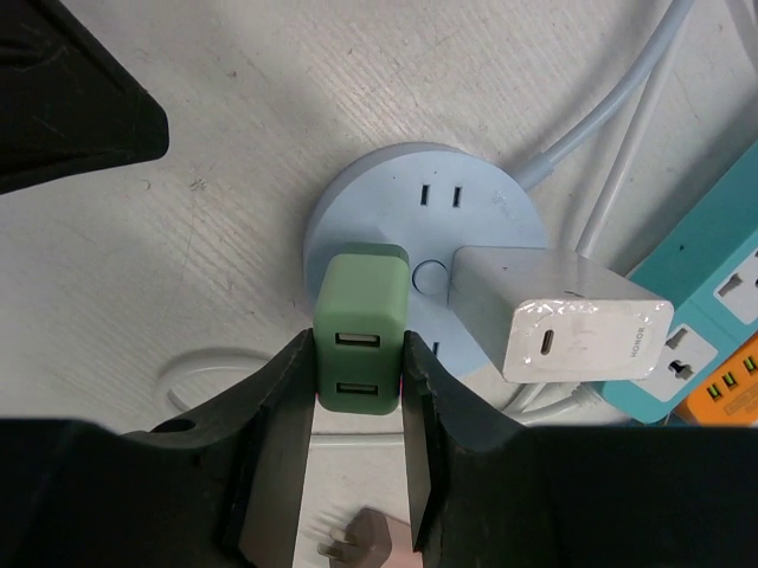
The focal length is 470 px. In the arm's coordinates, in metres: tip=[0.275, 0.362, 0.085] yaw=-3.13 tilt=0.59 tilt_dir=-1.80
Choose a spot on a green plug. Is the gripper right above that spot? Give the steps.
Green plug: at (361, 304)
Spot straight below the gripper: (359, 342)
Offset right in the image ≈ -0.001 m
Offset up in the image ≈ 0.018 m
Image right, in the arm's axes = (cos(yaw), sin(yaw)) = (cos(-3.13), sin(-3.13)) = (-1.000, -0.012)
Image up, in the arm's axes = (-sin(yaw), cos(yaw)) = (0.012, -1.000)
Move = offset right × image right + offset up × image up = -0.001 × (-1.000, -0.012) + 0.018 × (0.012, -1.000) = (0.001, -0.018) m
Target = tip + move = (0.275, 0.362) + (0.001, -0.018) = (0.276, 0.344) m
Distance to move = √(0.001² + (-0.018)²) = 0.018 m
Lined up (within 0.02 m)? 0.018 < 0.02, so yes
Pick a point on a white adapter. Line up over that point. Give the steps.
White adapter: at (553, 318)
Spot straight below the gripper: (359, 342)
Offset right in the image ≈ 0.056 m
Offset up in the image ≈ 0.011 m
Image right, in the arm's axes = (cos(yaw), sin(yaw)) = (cos(-3.13), sin(-3.13)) = (-1.000, -0.012)
Image up, in the arm's axes = (-sin(yaw), cos(yaw)) = (0.012, -1.000)
Move = offset right × image right + offset up × image up = 0.056 × (-1.000, -0.012) + 0.011 × (0.012, -1.000) = (-0.056, -0.012) m
Target = tip + move = (0.275, 0.362) + (-0.056, -0.012) = (0.219, 0.350) m
Distance to move = √((-0.056)² + (-0.012)²) = 0.057 m
Lined up already (within 0.02 m)? 0.057 ≥ 0.02, so no
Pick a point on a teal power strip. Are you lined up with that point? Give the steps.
Teal power strip: at (701, 269)
Spot straight below the gripper: (359, 342)
Offset right in the image ≈ 0.146 m
Offset up in the image ≈ 0.011 m
Image right, in the arm's axes = (cos(yaw), sin(yaw)) = (cos(-3.13), sin(-3.13)) = (-1.000, -0.012)
Image up, in the arm's axes = (-sin(yaw), cos(yaw)) = (0.012, -1.000)
Move = offset right × image right + offset up × image up = 0.146 × (-1.000, -0.012) + 0.011 × (0.012, -1.000) = (-0.146, -0.013) m
Target = tip + move = (0.275, 0.362) + (-0.146, -0.013) = (0.129, 0.349) m
Distance to move = √((-0.146)² + (-0.013)²) = 0.147 m
Lined up (within 0.02 m)? 0.147 ≥ 0.02, so no
